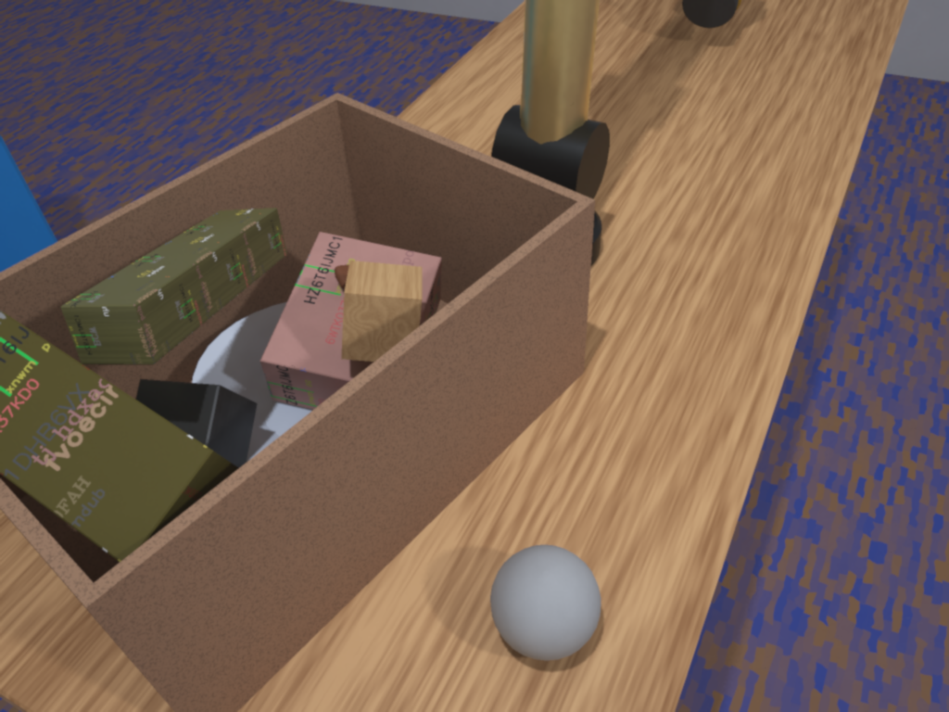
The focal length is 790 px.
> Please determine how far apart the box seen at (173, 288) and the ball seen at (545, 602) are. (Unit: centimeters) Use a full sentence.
distance from the box seen at (173, 288) to the ball seen at (545, 602) is roughly 27.6 centimeters
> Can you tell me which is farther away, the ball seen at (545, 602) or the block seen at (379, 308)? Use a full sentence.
Looking at the ball seen at (545, 602) and the block seen at (379, 308), the one further back is the block.
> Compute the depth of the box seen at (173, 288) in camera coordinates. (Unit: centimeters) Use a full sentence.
From where the picture was taken, the box seen at (173, 288) is about 45.2 centimeters away.
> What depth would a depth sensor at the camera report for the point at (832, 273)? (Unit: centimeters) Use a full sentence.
From the lens, the point at (832, 273) is about 215.2 centimeters away.
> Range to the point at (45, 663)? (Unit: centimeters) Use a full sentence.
The depth at the point at (45, 663) is 50.4 centimeters.
